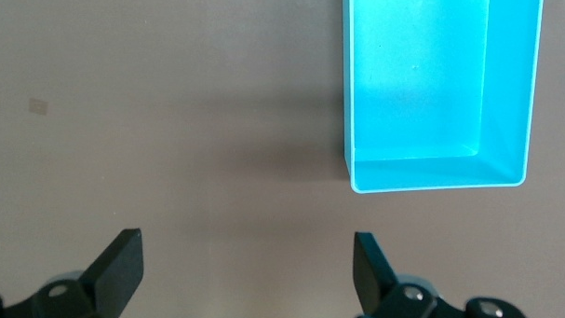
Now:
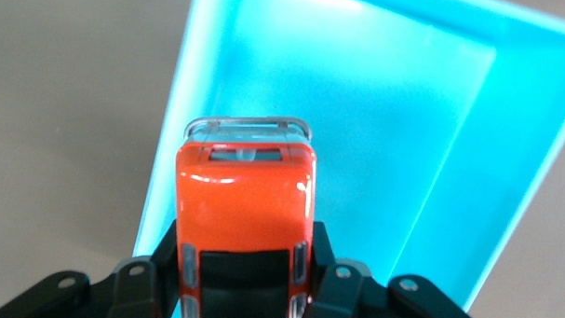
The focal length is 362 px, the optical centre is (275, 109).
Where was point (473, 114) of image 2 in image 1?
[492, 8]
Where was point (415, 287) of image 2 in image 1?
on the gripper
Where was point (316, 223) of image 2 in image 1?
on the gripper
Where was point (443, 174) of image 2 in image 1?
[489, 48]
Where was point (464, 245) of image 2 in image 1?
[518, 72]
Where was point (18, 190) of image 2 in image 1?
[240, 160]
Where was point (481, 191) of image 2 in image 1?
[515, 41]
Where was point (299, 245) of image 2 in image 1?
moved
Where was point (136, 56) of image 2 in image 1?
[292, 48]
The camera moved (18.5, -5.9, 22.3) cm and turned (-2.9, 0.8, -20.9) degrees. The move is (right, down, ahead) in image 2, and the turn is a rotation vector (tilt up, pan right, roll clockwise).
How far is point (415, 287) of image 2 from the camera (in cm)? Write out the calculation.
Match in image 1: it moves with the camera, so can't triangulate
Depth by eye ~ 10.4 cm
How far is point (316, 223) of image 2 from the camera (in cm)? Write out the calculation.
Match in image 1: it moves with the camera, so can't triangulate
Depth by eye ~ 15.0 cm
